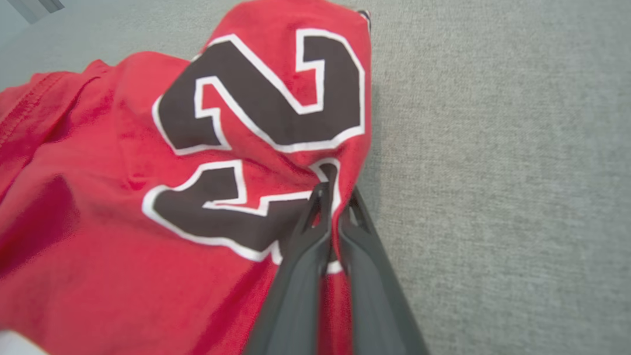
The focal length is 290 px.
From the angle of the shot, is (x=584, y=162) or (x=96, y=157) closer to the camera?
(x=584, y=162)

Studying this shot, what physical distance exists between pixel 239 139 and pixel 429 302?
8.6 cm

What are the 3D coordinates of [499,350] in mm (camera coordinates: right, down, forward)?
(58, 54, 89)

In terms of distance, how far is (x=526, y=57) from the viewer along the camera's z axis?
142 mm

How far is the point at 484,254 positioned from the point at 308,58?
0.09 m

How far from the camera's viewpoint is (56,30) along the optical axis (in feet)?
1.11

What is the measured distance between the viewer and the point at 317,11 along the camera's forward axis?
100 millimetres

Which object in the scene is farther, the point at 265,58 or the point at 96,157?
the point at 96,157

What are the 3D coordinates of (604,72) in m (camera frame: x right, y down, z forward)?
(0.138, -0.050, 0.127)

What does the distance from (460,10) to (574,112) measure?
0.321 ft

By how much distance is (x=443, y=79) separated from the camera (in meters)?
0.15

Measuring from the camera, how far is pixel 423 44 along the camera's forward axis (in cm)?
16.3

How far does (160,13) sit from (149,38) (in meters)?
0.05

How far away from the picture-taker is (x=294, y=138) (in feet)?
0.31

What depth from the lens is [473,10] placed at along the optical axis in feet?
0.56

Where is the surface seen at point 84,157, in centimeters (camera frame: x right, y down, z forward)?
(-10.4, -0.9, 12.9)

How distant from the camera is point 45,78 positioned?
150 mm

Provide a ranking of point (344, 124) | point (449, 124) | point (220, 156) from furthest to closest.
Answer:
1. point (449, 124)
2. point (220, 156)
3. point (344, 124)

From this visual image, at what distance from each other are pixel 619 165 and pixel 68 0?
4.027 feet

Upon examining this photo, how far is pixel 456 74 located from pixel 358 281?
12.8 cm

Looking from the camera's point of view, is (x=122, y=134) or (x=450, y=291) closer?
(x=450, y=291)

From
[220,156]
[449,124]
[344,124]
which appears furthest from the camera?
[449,124]

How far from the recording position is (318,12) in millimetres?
100
